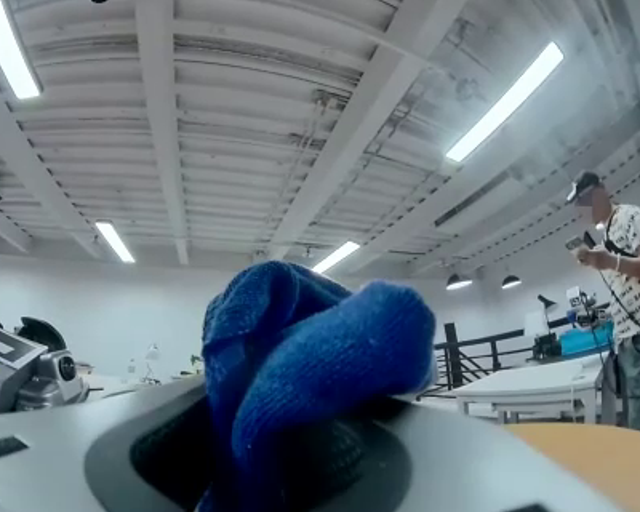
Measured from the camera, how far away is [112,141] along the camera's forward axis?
63.27 inches

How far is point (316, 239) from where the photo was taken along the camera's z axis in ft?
13.00

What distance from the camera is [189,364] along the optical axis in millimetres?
3016

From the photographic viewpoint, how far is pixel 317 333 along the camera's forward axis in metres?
0.08

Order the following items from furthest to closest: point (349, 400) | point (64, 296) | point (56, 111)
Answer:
point (64, 296) > point (56, 111) > point (349, 400)

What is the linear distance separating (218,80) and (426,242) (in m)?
3.96

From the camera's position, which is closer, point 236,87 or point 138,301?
point 236,87

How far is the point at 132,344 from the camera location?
2.72 meters

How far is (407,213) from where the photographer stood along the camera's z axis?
11.569 ft

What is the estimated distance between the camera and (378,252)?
4.12 metres

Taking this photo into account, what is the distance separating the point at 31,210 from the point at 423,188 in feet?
18.15

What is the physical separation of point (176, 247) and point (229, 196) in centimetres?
159.6

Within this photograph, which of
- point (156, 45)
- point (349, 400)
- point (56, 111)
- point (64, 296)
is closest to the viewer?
point (349, 400)

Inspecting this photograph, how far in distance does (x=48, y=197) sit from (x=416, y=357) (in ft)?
11.90

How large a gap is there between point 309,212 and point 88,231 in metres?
3.34

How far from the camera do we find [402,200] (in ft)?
10.84

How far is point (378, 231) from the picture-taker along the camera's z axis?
4027mm

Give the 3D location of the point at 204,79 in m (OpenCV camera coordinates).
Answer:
(-0.785, -1.329, 1.399)

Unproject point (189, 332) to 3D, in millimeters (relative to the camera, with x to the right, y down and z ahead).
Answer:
(-1912, 1178, 3186)

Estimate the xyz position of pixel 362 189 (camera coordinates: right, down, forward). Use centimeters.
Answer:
(53.6, -80.8, 298.5)

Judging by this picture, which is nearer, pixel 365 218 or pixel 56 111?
pixel 56 111

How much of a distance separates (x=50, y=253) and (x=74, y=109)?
9.920 feet

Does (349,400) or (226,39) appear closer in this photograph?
(349,400)
